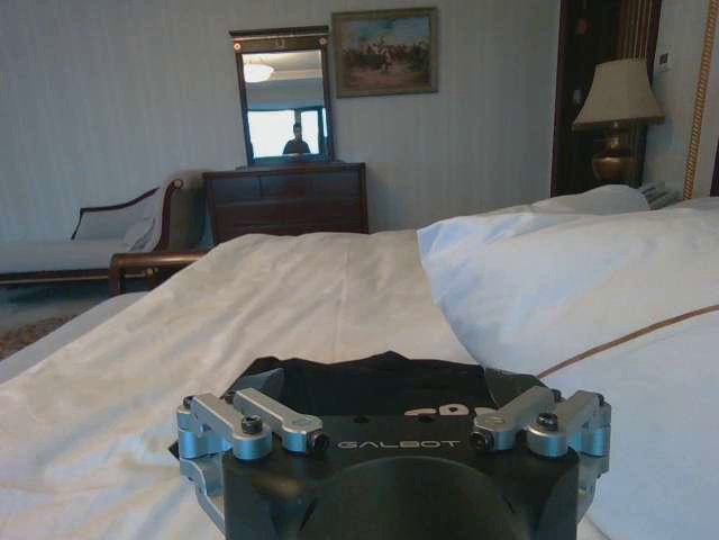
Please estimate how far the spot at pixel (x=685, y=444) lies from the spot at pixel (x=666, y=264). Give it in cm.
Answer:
14.5 cm
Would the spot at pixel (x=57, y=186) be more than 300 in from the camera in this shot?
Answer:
Nope
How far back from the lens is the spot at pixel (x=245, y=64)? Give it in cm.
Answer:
339.9 cm
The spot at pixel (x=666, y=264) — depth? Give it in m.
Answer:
0.354 m
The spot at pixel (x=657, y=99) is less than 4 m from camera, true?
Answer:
Yep
